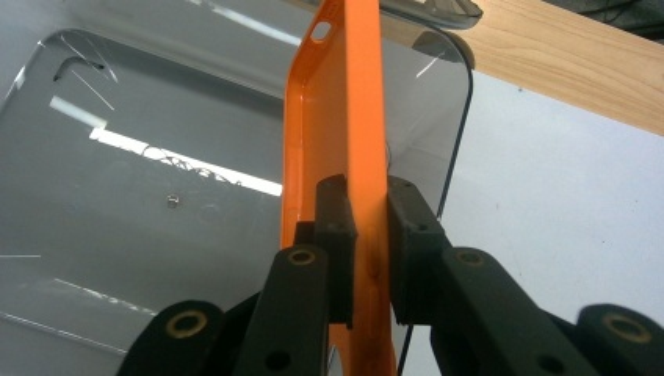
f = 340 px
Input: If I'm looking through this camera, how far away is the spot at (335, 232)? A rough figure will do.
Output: Approximately 75 millimeters.
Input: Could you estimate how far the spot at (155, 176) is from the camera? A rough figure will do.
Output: Approximately 196 millimeters.
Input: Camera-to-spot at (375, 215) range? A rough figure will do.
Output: Approximately 91 millimeters.
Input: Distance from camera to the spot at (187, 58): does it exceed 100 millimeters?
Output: Yes.
